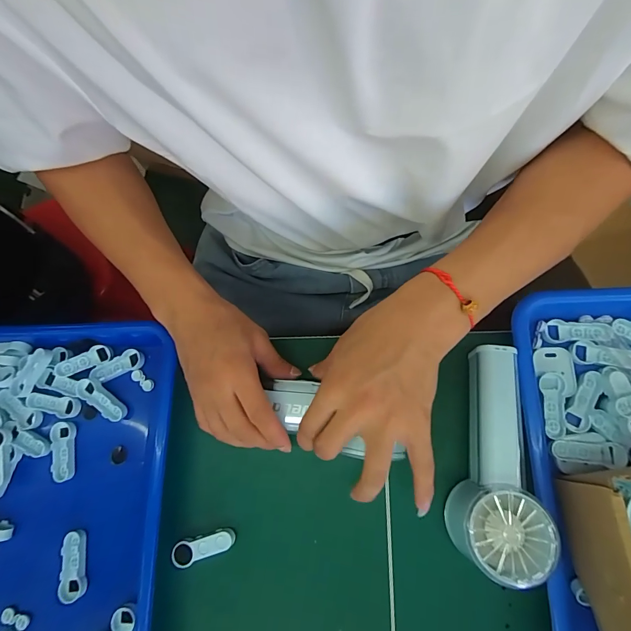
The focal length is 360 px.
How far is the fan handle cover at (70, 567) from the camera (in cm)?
30.0
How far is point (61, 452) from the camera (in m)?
0.321
